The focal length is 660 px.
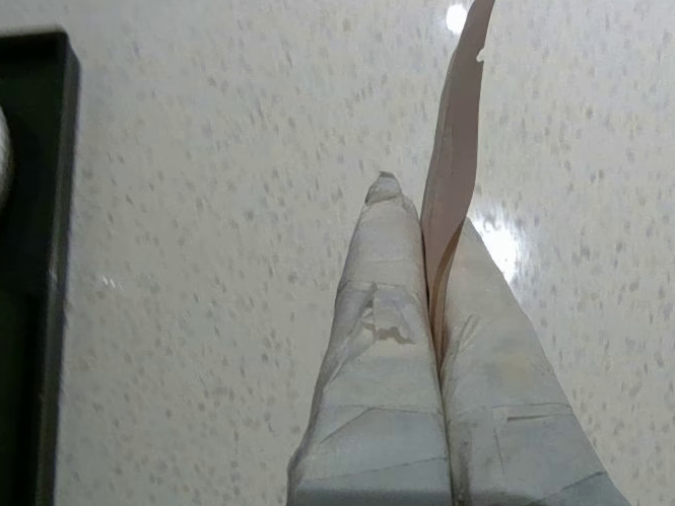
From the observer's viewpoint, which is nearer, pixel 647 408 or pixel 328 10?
pixel 647 408

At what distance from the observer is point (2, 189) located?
0.260m

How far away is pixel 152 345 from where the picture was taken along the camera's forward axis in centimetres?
25.8

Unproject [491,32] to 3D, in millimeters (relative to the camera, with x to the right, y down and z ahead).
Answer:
(66, -93, 279)

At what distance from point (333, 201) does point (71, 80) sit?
0.397 feet

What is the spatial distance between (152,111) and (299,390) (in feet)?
0.440

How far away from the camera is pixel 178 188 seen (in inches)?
10.79

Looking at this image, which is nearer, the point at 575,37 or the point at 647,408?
the point at 647,408

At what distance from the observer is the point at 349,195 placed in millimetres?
266

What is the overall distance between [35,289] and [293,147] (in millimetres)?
114

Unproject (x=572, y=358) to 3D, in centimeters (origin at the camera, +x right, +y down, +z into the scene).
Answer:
(8.8, 3.9, 24.0)

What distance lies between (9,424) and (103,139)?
0.391ft

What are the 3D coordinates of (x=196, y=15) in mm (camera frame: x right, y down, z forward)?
(-61, -104, 295)

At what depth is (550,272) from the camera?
25.0 centimetres

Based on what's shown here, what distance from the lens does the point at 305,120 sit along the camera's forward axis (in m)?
0.277

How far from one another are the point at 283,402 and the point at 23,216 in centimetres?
12.4

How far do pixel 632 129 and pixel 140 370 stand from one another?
21.6 cm

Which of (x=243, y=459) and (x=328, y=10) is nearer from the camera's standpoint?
(x=243, y=459)

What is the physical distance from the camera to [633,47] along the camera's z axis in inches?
10.68

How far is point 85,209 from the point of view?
10.83 inches

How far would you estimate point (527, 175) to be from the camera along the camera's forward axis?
261 mm
